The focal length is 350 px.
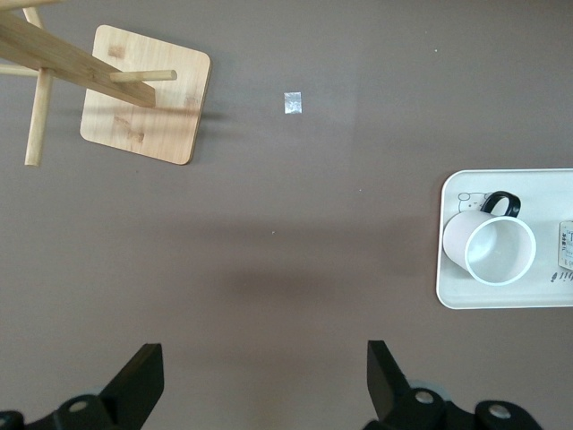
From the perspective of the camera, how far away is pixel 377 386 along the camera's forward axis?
132mm

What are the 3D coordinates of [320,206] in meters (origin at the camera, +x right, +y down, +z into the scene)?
(0.047, -0.019, 0.530)

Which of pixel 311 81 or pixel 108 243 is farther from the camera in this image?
pixel 108 243

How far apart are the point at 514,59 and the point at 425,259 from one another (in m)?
0.318

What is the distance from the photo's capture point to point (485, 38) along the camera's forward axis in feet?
1.616

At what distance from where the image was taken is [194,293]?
550mm

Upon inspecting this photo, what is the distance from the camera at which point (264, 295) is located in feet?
1.811

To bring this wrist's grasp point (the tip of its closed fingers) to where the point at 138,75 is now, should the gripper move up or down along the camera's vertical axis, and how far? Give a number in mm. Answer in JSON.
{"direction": "up", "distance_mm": 206}

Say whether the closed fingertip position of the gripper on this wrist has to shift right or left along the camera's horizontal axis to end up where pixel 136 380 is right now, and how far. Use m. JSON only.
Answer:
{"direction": "left", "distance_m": 0.045}

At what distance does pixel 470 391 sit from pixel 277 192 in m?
0.470

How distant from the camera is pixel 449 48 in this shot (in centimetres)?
49.4

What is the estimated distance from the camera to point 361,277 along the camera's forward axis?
0.549 meters

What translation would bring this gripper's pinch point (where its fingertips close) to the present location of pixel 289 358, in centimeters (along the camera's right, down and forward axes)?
(1.1, 16.8, 40.6)

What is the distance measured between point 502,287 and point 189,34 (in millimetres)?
615

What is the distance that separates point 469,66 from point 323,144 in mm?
238

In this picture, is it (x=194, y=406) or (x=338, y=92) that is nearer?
(x=338, y=92)

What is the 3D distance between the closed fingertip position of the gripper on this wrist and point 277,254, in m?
0.377

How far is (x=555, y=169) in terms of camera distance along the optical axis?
20.62 inches

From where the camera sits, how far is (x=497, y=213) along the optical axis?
0.534 metres

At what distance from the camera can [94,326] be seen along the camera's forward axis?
0.557 m

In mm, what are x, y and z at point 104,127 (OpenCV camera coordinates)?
(-267, -132, 498)

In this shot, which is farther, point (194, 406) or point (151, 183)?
point (194, 406)

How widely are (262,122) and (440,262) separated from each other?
0.349m

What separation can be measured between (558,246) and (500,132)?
21.0cm

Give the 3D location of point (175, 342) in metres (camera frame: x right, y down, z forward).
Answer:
(-0.185, 0.202, 0.563)
